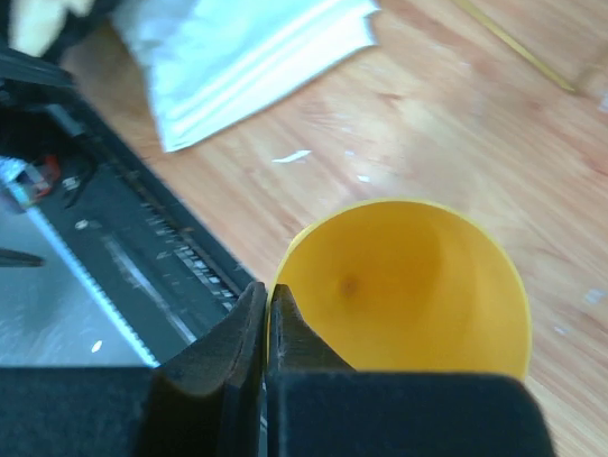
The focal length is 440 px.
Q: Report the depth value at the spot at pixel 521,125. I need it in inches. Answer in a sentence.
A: The camera is 13.2 in from the spot at pixel 521,125.
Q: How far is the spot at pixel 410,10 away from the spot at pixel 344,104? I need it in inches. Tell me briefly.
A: About 3.6 in.
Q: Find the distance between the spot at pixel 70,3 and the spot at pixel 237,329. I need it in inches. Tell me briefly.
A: 15.3 in
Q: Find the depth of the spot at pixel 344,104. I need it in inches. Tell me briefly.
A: 15.3 in from the camera.
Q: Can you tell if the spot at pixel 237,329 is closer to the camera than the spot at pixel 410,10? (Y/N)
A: Y
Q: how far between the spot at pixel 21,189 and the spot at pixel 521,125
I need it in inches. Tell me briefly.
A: Somewhere around 22.3 in.
